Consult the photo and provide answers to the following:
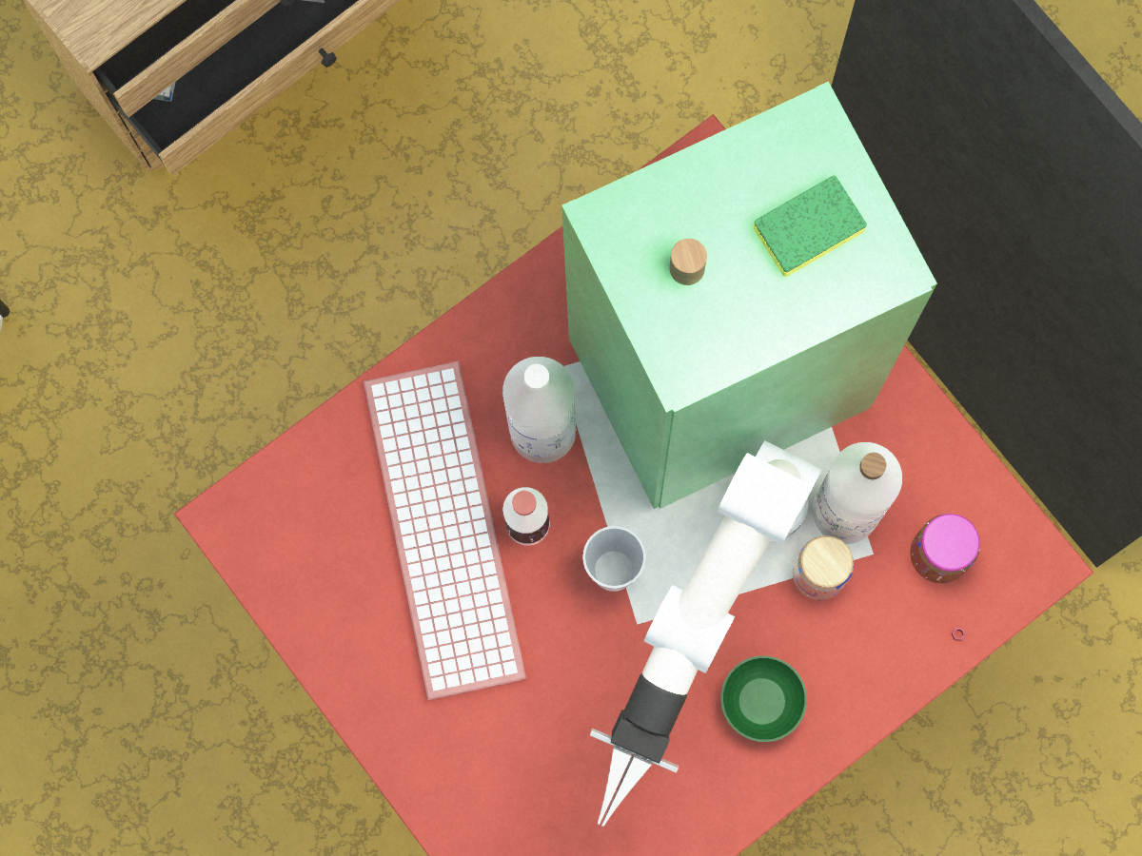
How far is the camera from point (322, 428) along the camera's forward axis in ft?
9.90

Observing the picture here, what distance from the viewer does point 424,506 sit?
2980mm

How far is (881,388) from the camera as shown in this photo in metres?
3.02

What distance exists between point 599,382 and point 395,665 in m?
0.45

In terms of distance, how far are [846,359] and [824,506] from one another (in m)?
0.31

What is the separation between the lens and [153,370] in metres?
4.01

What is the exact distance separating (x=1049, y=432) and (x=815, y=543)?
91.6cm

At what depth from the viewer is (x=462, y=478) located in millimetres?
2987

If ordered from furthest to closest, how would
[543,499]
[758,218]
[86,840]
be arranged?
[86,840]
[543,499]
[758,218]

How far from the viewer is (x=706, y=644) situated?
2550mm

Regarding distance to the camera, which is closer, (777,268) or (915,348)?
(777,268)

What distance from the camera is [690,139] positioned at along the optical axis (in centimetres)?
309.8

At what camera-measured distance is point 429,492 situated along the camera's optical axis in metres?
2.98

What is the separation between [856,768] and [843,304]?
1.58 m

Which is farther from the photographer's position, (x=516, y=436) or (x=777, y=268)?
(x=516, y=436)

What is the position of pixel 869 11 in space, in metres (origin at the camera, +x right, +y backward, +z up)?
(0.411, -3.122, 0.574)

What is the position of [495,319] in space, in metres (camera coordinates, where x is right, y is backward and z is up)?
(-0.102, -3.048, 0.147)
